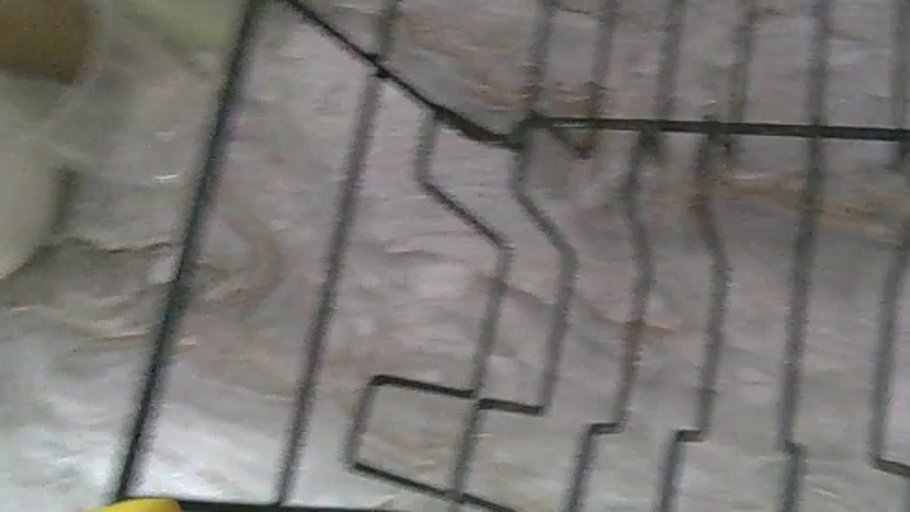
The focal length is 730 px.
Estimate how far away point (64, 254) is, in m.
0.348
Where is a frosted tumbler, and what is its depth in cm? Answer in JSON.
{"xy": [84, 86], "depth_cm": 26.7}
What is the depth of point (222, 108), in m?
0.190
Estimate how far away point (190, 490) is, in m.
0.296
